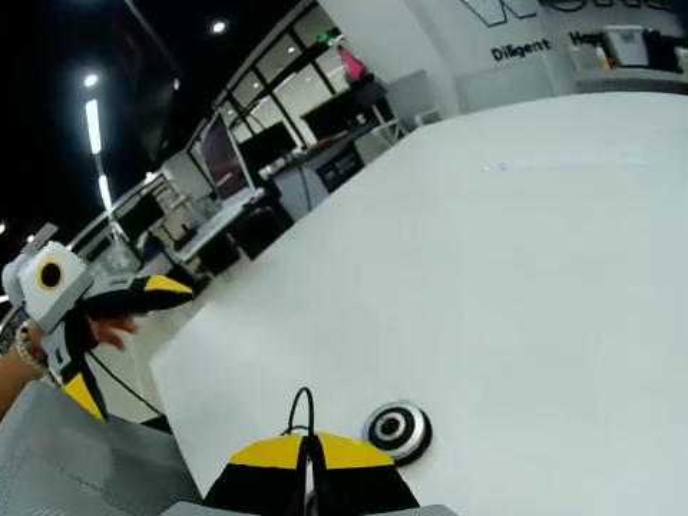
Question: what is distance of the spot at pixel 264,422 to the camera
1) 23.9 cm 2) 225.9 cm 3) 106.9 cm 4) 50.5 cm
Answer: 1

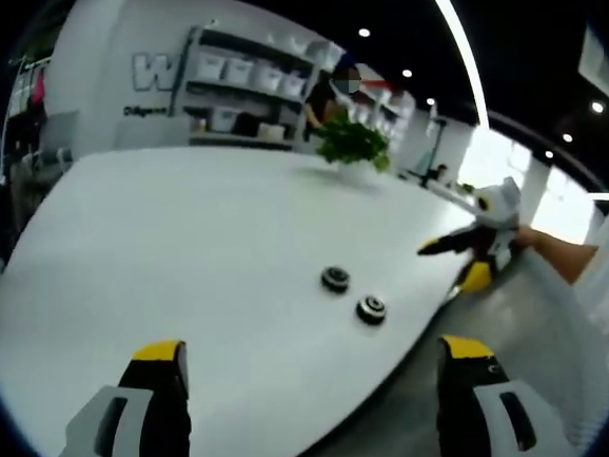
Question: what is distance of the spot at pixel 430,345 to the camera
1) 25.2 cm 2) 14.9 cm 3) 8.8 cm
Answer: 1

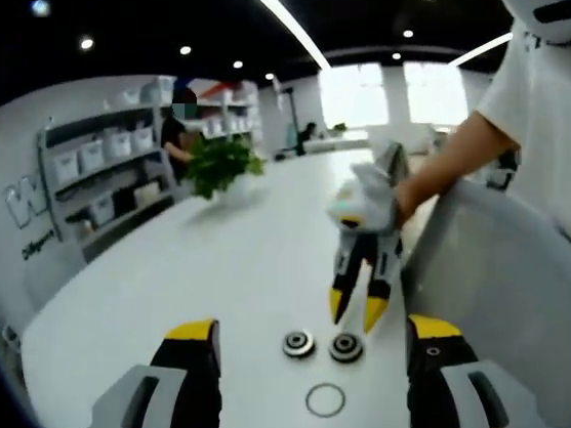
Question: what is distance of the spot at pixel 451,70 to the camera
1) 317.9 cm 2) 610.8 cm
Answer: 1

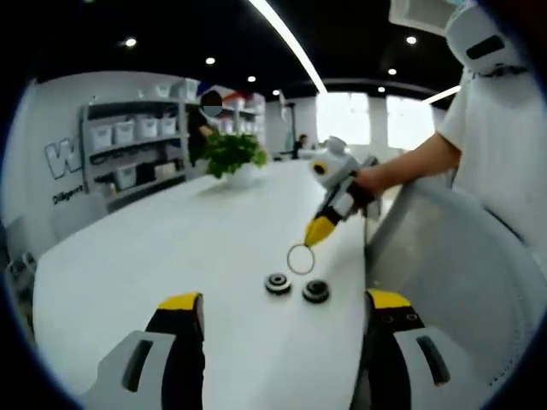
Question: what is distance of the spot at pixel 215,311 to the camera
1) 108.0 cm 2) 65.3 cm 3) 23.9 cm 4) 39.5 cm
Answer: 3

